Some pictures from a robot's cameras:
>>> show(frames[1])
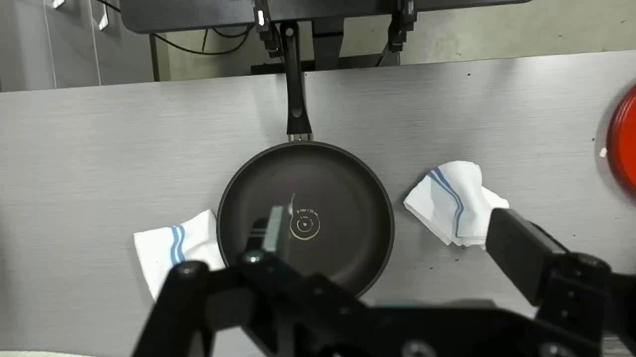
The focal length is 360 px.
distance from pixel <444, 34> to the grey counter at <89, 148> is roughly 1339 mm
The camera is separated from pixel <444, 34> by 1479 mm.
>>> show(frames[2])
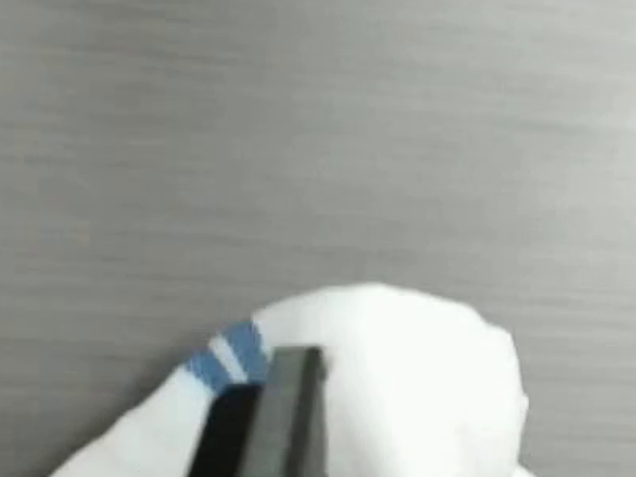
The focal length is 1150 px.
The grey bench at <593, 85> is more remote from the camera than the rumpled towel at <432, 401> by 52 mm.
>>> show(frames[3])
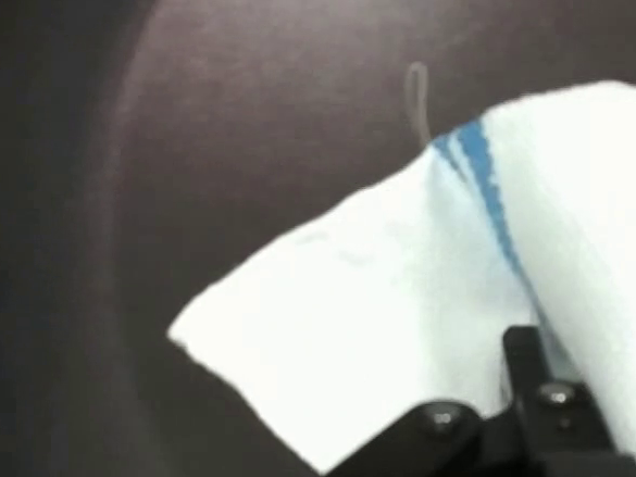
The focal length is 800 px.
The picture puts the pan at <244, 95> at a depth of 193 mm.
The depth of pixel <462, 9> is 179 mm.
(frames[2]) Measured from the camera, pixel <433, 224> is 345 mm away.
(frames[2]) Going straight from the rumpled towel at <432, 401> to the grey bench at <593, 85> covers 118 mm.
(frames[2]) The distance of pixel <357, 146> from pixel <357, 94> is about 16 mm.
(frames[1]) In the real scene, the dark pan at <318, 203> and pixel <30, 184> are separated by 569 mm, point to point.
